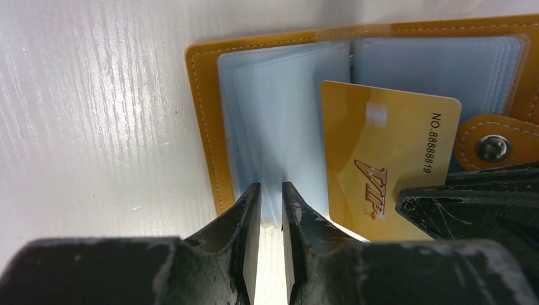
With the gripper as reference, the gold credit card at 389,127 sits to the right.
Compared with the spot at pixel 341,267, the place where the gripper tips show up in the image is higher.
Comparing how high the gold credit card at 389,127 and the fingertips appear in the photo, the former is higher.
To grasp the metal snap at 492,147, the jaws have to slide right.
